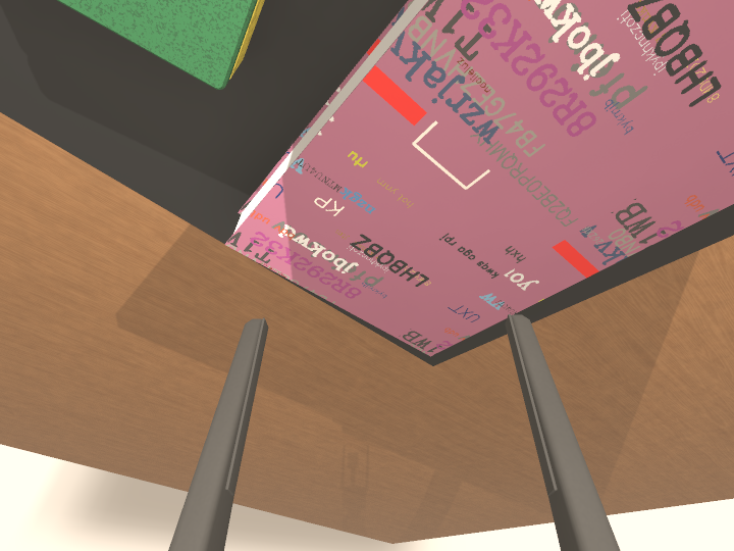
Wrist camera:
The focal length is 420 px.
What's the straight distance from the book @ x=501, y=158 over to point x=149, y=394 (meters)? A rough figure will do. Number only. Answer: 2.69
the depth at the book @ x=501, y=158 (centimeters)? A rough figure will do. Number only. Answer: 17
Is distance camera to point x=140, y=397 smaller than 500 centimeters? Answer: Yes
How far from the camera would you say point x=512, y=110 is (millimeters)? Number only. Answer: 152
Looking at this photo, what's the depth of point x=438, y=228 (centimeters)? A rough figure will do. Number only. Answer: 20
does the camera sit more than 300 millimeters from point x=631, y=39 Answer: No
